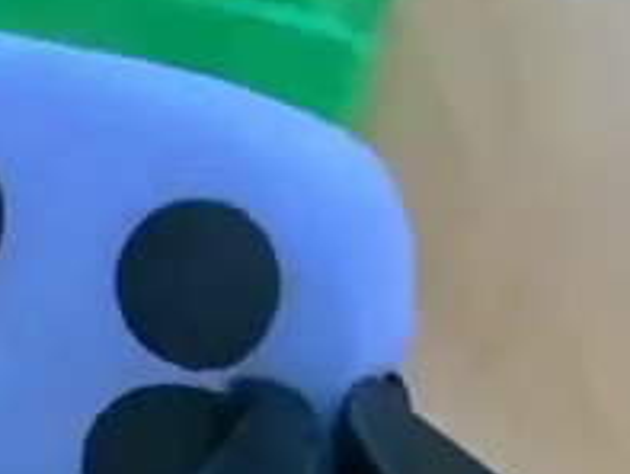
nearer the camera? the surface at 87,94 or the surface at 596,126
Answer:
surface at 87,94
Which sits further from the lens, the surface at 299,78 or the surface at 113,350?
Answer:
surface at 299,78
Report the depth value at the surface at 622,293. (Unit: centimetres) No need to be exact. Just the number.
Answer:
16
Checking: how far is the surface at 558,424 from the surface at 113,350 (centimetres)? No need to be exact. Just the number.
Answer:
8
